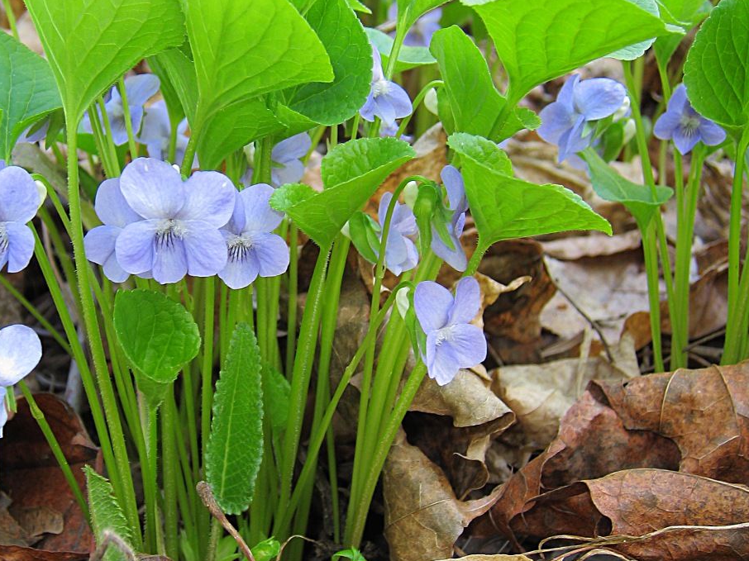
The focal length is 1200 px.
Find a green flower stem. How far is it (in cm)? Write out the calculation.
Location: (92, 327)
Edge pixels: (65, 110), (137, 536)
Span in the image = √((137 − 65)² + (536 − 110)²) = 432 px
Physical span ≈ 8.1 cm
Depth = focal length × physical span / span in the image = 1200 × 8.1 / 432 = 22.5 cm
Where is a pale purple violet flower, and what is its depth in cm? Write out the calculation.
Location: (174, 221)
Edge pixels: (169, 164), (176, 280)
Span in the image = √((176 − 169)² + (280 − 164)²) = 116 px
Physical span ≈ 2.1 cm
Depth = focal length × physical span / span in the image = 1200 × 2.1 / 116 = 21.7 cm
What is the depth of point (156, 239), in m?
0.22
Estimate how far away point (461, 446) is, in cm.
27.5
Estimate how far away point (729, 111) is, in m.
0.26
